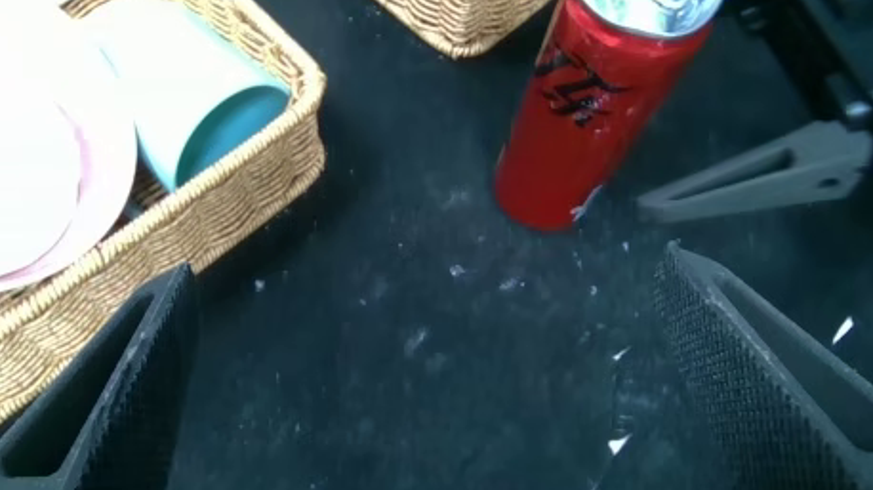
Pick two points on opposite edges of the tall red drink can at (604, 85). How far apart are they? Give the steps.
Physical size ≈ 5.5 cm
Edges: (540, 52), (655, 112)
Apparent size = √((655 - 540)² + (112 - 52)²) = 130 px
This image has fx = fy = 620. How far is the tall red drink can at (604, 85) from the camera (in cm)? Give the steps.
Depth = focal length × physical size / apparent size = 620 × 5.5 / 130 = 26.2 cm
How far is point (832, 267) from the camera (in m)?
0.35
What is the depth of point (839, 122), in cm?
23.0
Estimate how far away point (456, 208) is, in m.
0.36
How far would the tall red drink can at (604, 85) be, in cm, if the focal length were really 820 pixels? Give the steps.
Depth = focal length × physical size / apparent size = 820 × 5.5 / 130 = 34.7 cm
